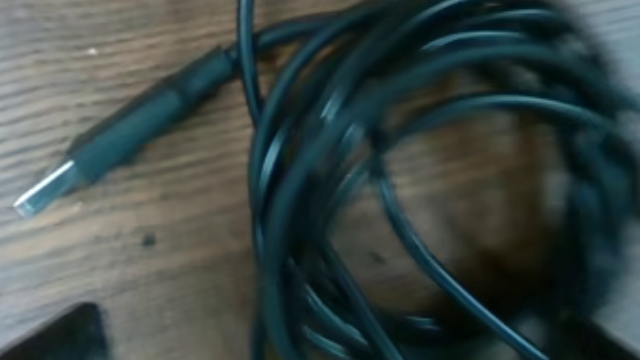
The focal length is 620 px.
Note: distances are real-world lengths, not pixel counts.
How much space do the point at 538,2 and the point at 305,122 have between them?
2.18 inches

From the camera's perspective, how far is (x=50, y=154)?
13.1 cm

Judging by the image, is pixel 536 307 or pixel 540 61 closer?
pixel 540 61

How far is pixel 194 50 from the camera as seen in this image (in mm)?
134

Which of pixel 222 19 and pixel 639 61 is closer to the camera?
pixel 222 19

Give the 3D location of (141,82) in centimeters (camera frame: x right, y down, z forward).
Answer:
(-3.9, -2.1, 13.3)

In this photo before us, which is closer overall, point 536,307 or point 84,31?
point 84,31

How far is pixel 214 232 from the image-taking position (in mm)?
142

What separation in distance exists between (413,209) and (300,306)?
0.126ft

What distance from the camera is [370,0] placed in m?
0.14

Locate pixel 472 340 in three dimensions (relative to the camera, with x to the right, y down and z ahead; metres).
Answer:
(0.038, 0.039, 0.154)

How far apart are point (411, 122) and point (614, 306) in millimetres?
83

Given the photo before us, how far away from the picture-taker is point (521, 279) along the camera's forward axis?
0.16 metres

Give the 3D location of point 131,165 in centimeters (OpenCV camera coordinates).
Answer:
(-4.1, -0.3, 13.5)

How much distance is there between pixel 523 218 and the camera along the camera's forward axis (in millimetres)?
158

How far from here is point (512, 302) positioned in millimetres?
159

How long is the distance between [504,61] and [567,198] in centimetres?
4.3

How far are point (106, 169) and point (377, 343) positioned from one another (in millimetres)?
68

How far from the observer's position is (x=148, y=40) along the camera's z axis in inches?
5.19

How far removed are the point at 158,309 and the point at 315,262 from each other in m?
0.04

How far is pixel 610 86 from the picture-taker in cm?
12.8
